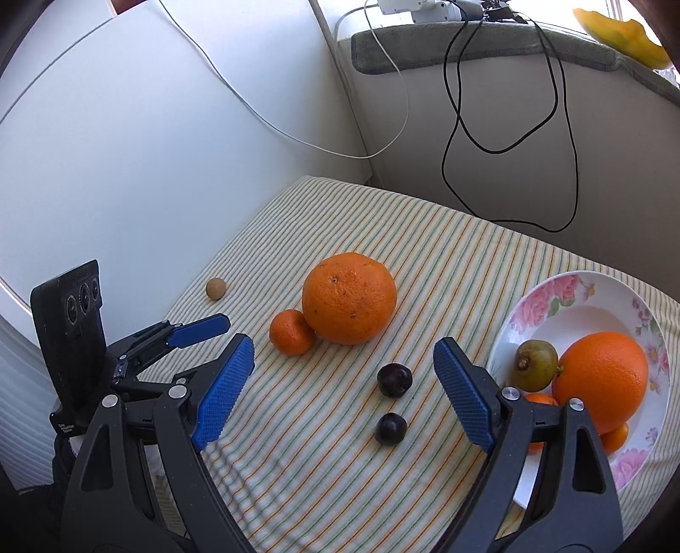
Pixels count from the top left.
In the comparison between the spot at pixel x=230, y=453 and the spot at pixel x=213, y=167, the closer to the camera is the spot at pixel x=230, y=453.
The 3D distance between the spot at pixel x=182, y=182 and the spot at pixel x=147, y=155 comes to 0.062 meters.
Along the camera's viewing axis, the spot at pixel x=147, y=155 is 0.224 meters out.
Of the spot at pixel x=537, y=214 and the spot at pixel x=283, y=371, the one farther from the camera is the spot at pixel x=537, y=214.
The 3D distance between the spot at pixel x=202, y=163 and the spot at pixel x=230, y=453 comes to 0.329 meters.
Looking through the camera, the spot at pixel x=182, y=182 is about 0.274 meters away.
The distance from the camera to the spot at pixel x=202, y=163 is 0.286 meters.
